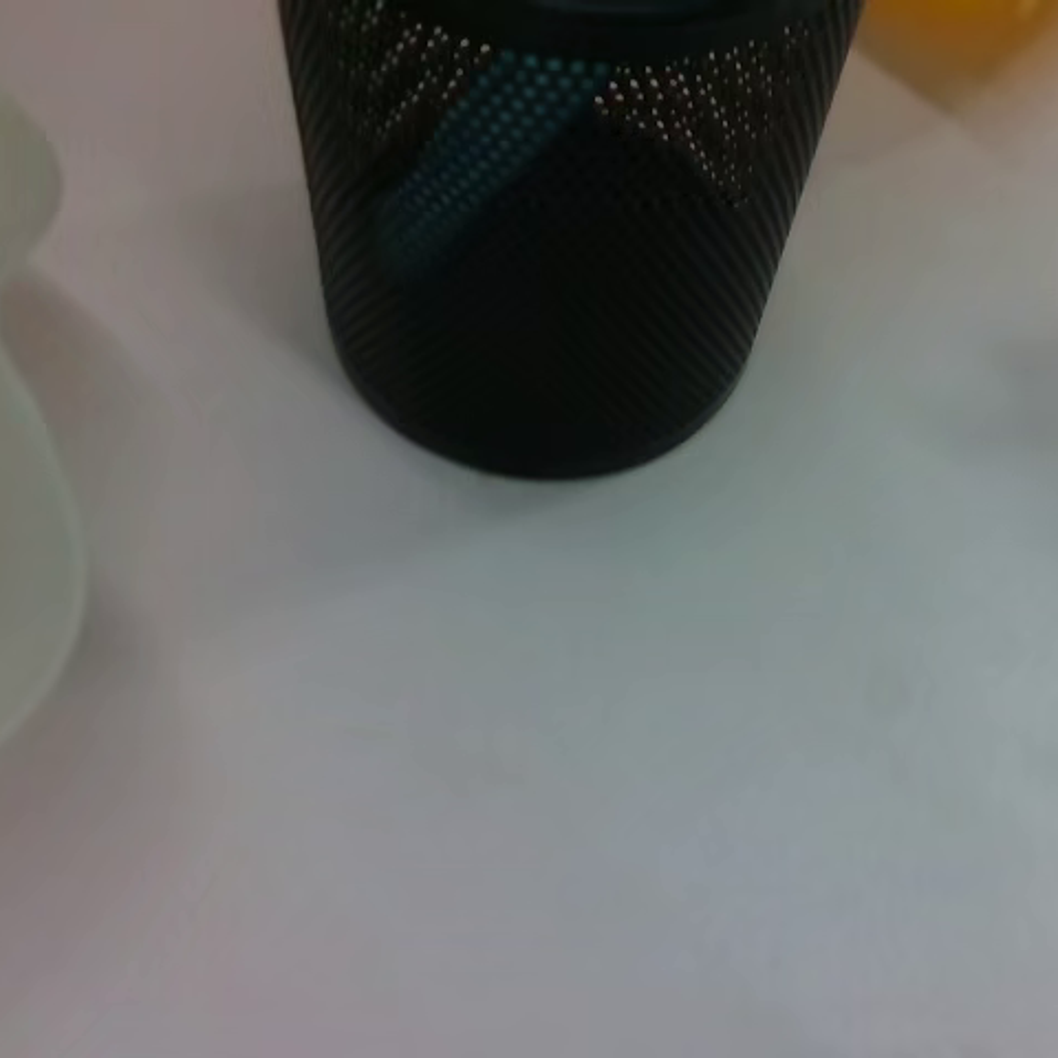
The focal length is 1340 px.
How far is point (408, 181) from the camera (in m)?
0.18
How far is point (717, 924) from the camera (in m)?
0.20
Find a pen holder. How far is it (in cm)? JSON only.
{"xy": [549, 221], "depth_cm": 18.1}
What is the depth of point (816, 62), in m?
0.17
